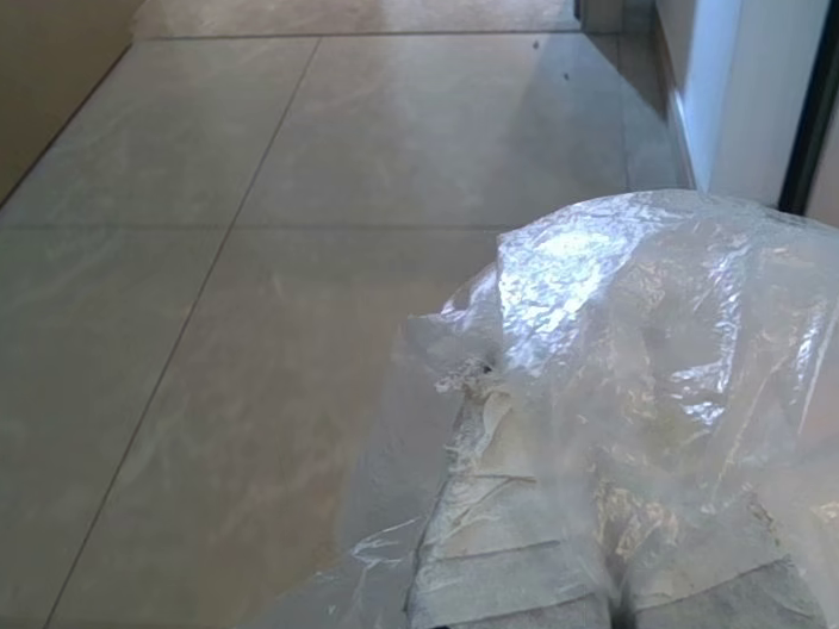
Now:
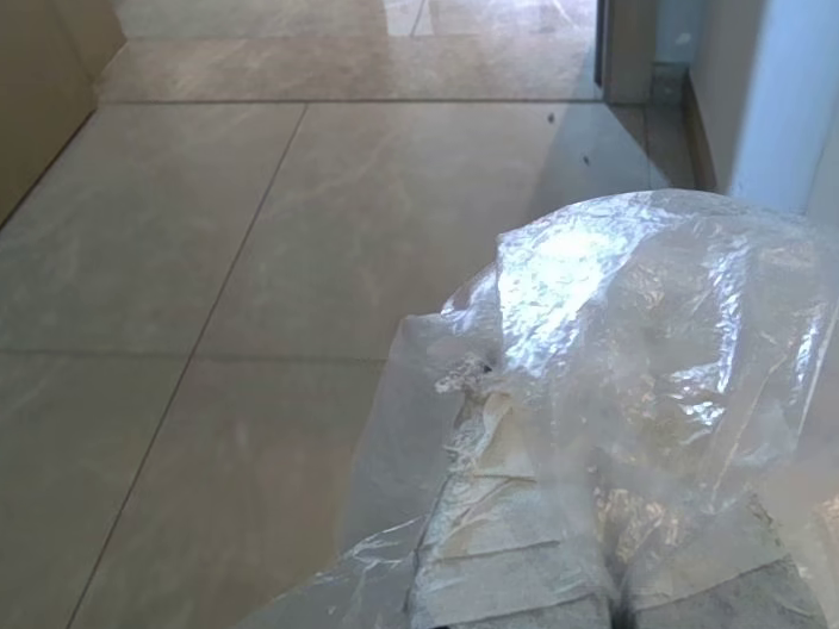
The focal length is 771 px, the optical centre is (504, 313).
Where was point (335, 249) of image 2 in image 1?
[350, 147]
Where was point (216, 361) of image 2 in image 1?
[252, 229]
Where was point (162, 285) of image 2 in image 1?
[202, 176]
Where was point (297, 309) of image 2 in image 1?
[319, 190]
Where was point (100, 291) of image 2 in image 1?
[149, 181]
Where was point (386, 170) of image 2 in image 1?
[392, 87]
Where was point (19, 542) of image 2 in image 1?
[98, 358]
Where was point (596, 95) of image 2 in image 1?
[575, 27]
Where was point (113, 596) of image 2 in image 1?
[179, 392]
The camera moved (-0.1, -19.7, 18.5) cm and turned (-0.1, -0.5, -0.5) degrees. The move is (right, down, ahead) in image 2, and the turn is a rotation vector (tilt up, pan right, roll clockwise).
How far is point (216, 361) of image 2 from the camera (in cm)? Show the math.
Match in image 1: (252, 229)
Lens distortion: small
Without the rotation = (252, 229) rotated by (0.1, 0.5, 0.5) degrees = (260, 226)
Shift in y = 226 − 361 = -135 px
Pixels from centre = 226 − 313 = -87 px
Depth = (focal length × move down − pixels from centre × move ahead) / shift = (771 × (-19.7) − (-87) × 18.5) / (-135) = (-15188.7 − (-1609.5)) / (-135) = -13579.2 / (-135) = 100.6 cm
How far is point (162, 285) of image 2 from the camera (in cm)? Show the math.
Match in image 1: (202, 176)
Lens distortion: small
Without the rotation = (202, 176) rotated by (0.1, 0.5, 0.5) degrees = (211, 172)
Shift in y = 172 − 285 = -113 px
Pixels from centre = 172 − 313 = -141 px
Depth = (focal length × move down − pixels from centre × move ahead) / shift = (771 × (-19.7) − (-141) × 18.5) / (-113) = (-15188.7 − (-2608.5)) / (-113) = -12580.2 / (-113) = 111.3 cm
